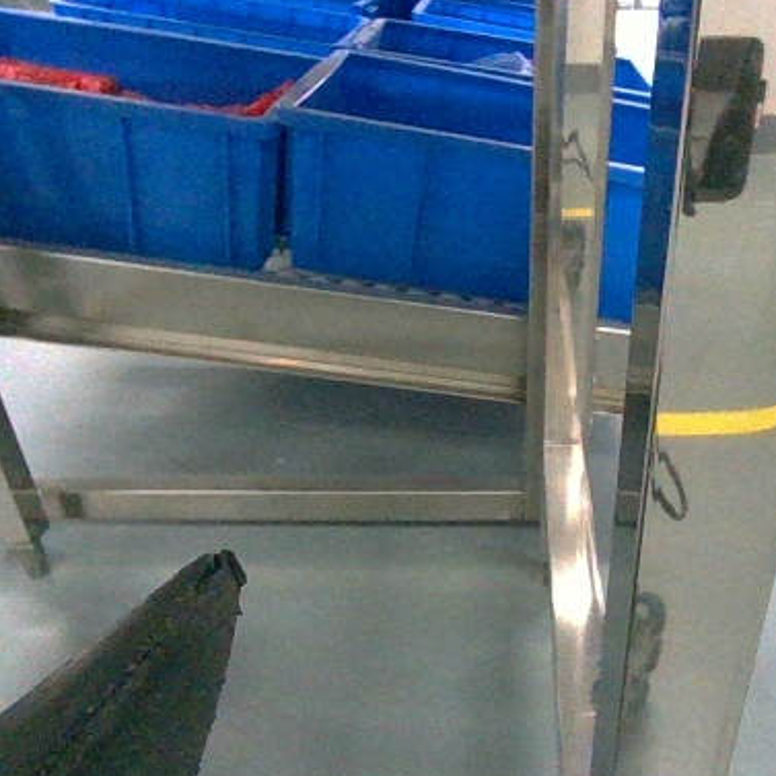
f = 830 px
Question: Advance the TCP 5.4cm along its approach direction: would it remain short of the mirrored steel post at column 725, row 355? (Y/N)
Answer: Y

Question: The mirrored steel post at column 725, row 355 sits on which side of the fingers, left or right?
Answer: right

